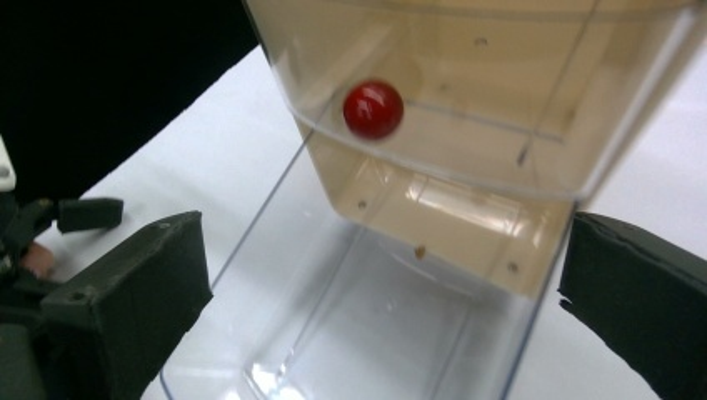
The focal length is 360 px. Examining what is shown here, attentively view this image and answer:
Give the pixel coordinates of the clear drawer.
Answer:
[367,332]

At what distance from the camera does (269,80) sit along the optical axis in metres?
0.361

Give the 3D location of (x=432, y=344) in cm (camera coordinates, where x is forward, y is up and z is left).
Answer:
(19.1, -7.6, -4.2)

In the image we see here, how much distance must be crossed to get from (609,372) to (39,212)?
344 mm

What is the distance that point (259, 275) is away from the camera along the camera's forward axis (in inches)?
9.27

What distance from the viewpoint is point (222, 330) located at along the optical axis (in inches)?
8.64

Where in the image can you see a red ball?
[372,107]

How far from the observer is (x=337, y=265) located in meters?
0.229

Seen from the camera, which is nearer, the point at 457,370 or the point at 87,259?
the point at 457,370

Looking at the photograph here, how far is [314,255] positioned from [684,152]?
242 millimetres

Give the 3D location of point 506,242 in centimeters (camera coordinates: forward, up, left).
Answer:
(20.5, -2.4, -8.7)

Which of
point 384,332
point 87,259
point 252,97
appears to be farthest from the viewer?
point 252,97

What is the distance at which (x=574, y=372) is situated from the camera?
0.562 feet

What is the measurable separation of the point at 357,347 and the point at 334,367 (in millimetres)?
16

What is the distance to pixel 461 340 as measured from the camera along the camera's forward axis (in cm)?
18.9

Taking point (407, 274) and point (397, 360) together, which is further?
point (407, 274)

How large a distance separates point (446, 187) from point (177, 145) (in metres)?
0.244

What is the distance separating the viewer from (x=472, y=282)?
0.206 meters

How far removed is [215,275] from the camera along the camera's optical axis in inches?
9.50
